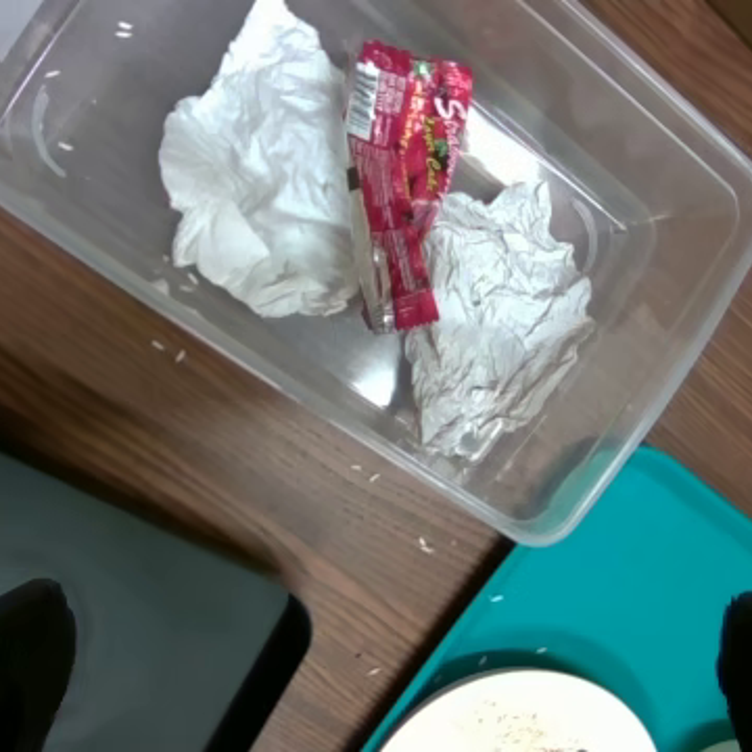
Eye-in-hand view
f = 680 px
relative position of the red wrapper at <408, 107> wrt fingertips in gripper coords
4 millimeters to the right, 46 millimeters up, 278 millimeters forward

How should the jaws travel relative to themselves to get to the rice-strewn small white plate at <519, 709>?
69 millimeters to the right, 271 millimeters down, 196 millimeters forward

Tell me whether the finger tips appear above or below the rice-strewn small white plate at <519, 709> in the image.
above

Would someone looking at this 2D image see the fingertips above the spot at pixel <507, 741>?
yes

